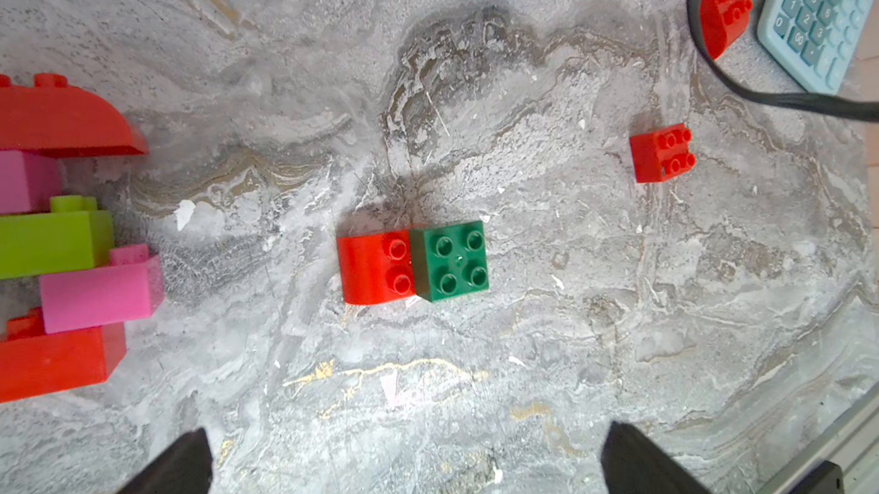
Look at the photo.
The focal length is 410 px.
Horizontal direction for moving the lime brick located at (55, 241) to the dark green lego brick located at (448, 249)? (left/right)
right
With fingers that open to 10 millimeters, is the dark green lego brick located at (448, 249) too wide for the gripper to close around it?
yes
